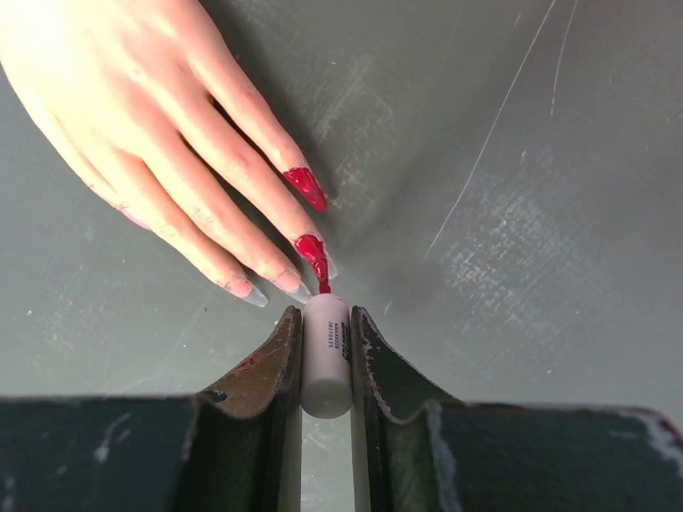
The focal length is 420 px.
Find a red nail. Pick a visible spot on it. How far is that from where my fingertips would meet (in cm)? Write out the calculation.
Where the fingertips would meet: pixel (331, 316), depth ≈ 14.9 cm
Red nail: pixel (300, 176), depth ≈ 15.6 cm
Forward = object depth − fingertip depth = 15.6 − 14.9 = 0.7 cm
Right of the fingertips ≈ -1.2 cm
Down from the fingertips ≈ -5.1 cm
Straight-line distance = √(forward² + right² + down²) = √(0.7² + (-1.2)² + (-5.1)²) = 5.3 cm
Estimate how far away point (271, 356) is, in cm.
9.8
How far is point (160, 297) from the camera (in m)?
0.209
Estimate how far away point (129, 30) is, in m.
0.132
